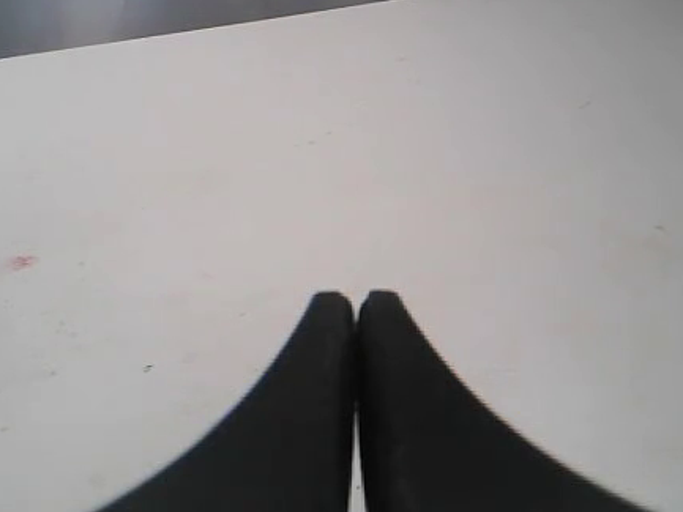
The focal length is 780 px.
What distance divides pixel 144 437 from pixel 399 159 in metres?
0.23

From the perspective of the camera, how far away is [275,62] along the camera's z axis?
0.60m

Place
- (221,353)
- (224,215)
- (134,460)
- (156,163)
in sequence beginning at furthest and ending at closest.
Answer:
(156,163), (224,215), (221,353), (134,460)

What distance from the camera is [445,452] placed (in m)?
0.07

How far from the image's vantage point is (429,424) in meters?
0.08

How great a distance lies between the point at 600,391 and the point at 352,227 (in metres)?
0.16

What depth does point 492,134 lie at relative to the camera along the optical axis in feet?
1.59

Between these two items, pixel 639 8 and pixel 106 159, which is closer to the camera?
pixel 106 159

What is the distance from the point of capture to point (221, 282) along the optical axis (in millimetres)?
413

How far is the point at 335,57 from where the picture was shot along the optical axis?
1.942 feet

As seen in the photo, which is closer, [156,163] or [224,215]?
[224,215]

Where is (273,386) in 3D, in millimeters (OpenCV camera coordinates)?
(-8, 15, 89)

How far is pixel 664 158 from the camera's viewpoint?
444 millimetres

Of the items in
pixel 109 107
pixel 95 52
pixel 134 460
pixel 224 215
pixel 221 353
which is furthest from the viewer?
pixel 95 52

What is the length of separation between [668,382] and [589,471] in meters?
0.06

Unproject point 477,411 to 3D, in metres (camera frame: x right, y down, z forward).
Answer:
(0.014, 0.016, 0.083)

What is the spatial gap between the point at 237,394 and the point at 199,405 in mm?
17

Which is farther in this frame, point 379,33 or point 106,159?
point 379,33

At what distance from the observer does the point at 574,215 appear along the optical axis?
0.42 meters

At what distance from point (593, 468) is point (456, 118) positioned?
0.26m

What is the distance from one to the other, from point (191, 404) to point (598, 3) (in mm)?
454

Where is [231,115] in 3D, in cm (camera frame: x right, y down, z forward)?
(-7.8, -9.9, 54.3)

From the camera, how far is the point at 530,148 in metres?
0.47
